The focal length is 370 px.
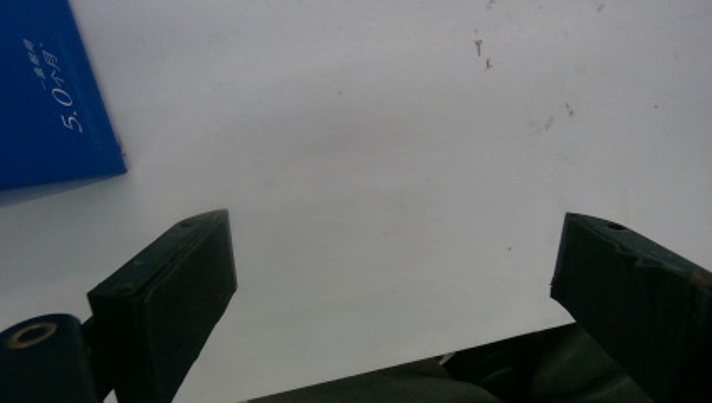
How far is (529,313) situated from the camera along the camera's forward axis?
0.21 meters

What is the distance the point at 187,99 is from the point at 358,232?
0.11 meters

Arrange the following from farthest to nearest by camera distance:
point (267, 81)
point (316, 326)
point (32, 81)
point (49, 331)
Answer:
1. point (316, 326)
2. point (267, 81)
3. point (32, 81)
4. point (49, 331)

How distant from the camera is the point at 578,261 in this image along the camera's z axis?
85mm

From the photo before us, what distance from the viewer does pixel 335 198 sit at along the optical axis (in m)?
0.19

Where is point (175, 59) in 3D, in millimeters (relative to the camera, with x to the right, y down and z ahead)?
(-86, -68, 172)

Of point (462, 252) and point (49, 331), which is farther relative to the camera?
point (462, 252)

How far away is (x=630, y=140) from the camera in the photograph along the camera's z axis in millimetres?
198

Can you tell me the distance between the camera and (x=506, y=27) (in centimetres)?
18.3

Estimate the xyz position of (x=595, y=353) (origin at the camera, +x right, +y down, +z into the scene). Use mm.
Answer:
(237, 151, 359)

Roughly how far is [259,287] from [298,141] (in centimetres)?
8.0

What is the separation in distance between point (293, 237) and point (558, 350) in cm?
35.0

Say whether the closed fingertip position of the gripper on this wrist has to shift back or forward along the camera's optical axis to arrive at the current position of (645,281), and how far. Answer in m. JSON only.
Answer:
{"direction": "back", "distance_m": 0.047}

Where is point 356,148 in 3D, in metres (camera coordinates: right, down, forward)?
(0.000, -0.027, 0.186)

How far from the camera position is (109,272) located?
186 mm

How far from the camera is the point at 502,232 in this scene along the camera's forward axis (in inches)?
7.90

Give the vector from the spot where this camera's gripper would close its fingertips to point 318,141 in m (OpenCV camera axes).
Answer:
(-0.029, -0.038, 0.071)

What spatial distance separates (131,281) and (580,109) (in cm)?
21.4

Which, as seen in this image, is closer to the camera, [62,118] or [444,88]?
[62,118]

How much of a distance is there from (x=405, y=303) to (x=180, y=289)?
151mm

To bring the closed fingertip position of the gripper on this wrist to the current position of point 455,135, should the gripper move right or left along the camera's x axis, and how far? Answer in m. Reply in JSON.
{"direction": "right", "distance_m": 0.042}

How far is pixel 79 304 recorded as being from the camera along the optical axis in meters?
0.19

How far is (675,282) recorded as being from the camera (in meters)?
0.06

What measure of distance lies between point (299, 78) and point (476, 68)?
0.293 feet

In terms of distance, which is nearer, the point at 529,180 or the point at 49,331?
the point at 49,331

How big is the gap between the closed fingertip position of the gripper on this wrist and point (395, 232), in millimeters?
83

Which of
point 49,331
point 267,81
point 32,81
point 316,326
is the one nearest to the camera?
point 49,331
